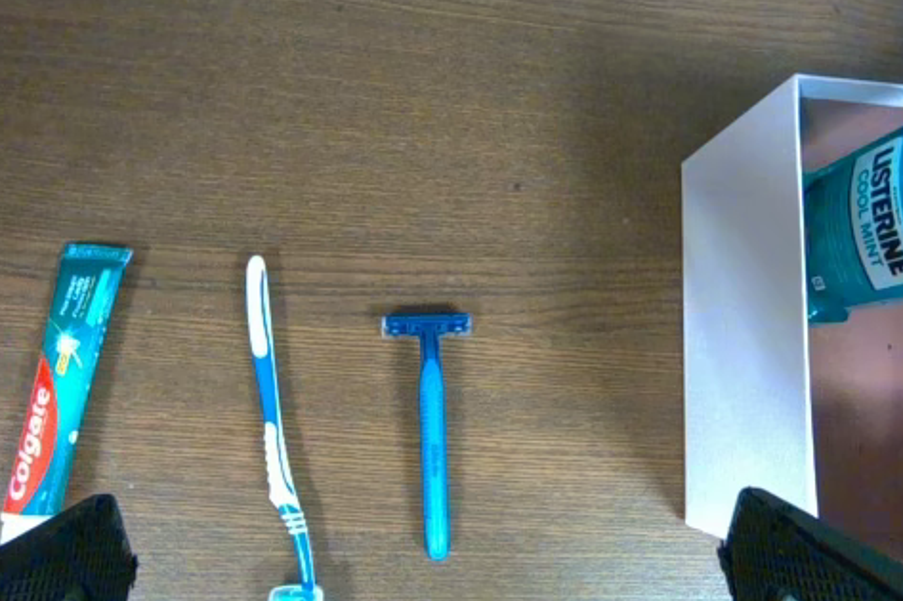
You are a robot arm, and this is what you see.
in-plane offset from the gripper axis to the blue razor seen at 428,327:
Left: 2 millimeters, down: 68 millimeters.
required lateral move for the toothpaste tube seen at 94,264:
Left.
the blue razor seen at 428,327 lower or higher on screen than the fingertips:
Higher.
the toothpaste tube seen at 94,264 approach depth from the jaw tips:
197 millimeters.
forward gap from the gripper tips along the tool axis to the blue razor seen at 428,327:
193 millimeters.
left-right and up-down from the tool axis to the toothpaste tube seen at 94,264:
Left: 158 millimeters, down: 37 millimeters.
